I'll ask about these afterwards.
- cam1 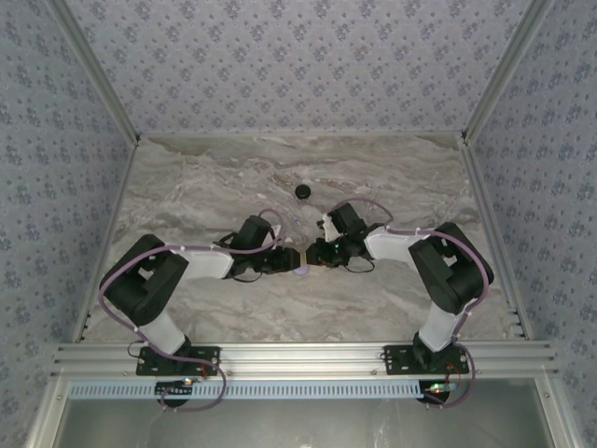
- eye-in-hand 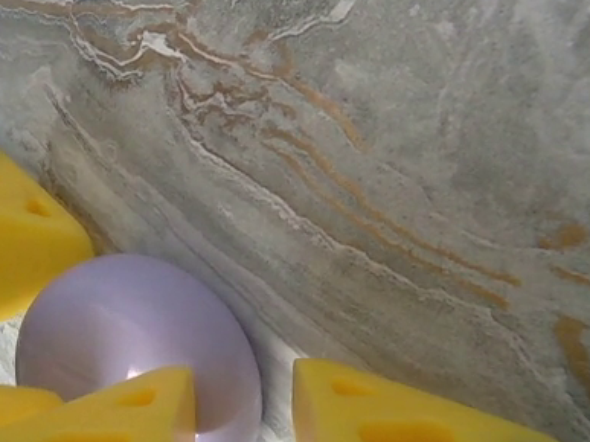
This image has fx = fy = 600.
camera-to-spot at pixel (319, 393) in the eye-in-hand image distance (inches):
3.2
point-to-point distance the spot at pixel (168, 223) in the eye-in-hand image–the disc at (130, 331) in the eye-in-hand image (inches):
0.9
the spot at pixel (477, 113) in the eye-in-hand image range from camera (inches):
3.0
